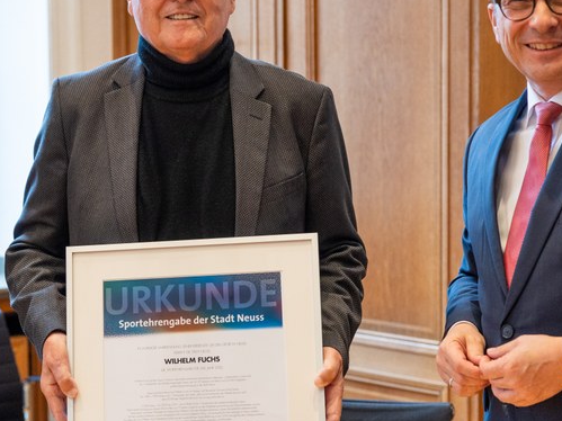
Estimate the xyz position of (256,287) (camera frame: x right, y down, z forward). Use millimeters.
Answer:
(-39, 120, 2022)

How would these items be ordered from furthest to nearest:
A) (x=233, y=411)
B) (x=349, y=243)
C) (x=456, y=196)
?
(x=456, y=196) → (x=349, y=243) → (x=233, y=411)

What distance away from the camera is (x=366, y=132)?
436 centimetres

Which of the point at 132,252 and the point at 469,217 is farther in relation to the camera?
the point at 469,217

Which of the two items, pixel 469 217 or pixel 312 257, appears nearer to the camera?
pixel 312 257

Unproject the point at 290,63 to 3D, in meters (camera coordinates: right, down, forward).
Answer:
(0.03, -0.51, 4.51)

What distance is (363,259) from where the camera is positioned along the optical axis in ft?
7.70

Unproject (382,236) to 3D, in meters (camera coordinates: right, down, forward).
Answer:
(0.34, 0.09, 4.38)

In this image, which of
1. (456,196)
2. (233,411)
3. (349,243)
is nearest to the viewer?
(233,411)

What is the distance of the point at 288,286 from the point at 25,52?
10.6 ft

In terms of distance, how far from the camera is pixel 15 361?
4.39 m

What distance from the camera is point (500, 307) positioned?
2.31 meters

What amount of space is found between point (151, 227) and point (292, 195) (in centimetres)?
25

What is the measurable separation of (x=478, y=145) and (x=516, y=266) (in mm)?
338

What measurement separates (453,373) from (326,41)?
7.60 feet

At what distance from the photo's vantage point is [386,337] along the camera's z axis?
4.40 metres

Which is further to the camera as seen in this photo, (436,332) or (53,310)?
(436,332)

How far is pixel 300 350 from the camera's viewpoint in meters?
2.01

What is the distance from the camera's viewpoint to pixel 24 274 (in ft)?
7.37

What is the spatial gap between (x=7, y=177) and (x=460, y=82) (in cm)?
197

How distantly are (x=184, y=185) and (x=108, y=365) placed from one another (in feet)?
1.38

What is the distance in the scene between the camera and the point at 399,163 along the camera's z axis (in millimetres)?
4302

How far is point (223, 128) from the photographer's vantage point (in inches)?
90.9
